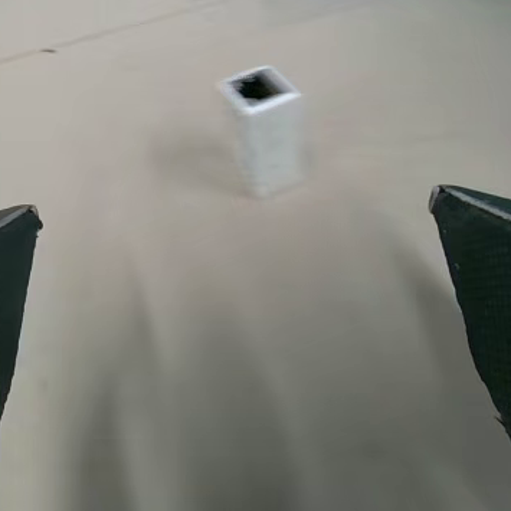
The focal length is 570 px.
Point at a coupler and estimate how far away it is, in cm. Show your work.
Pixel: (265, 128)
Endpoints: (255, 69), (285, 189)
Span in the image = √((285 - 255)² + (189 - 69)²) = 124 px
Real span ≈ 3.7 cm
Distance = focal length × real span / span in the image = 570 × 3.7 / 124 = 17.0 cm
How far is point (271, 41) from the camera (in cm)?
23.8
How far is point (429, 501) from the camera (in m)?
0.090
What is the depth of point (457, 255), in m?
0.093
